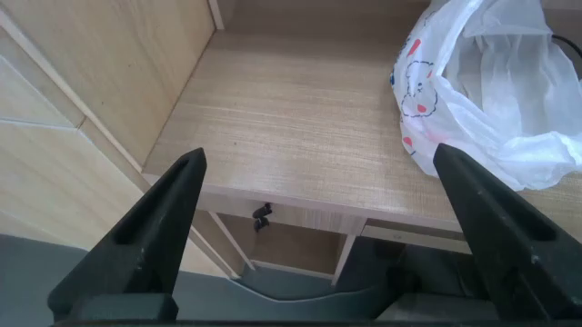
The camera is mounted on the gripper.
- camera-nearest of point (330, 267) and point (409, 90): Point (409, 90).
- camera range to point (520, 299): 7.7 cm.
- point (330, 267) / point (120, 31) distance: 80.3 cm.
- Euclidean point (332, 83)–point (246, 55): 16.4 cm.
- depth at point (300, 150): 42.0 cm.
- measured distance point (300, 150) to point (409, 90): 16.1 cm.
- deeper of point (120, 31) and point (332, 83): Point (332, 83).
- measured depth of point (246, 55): 53.0 cm.
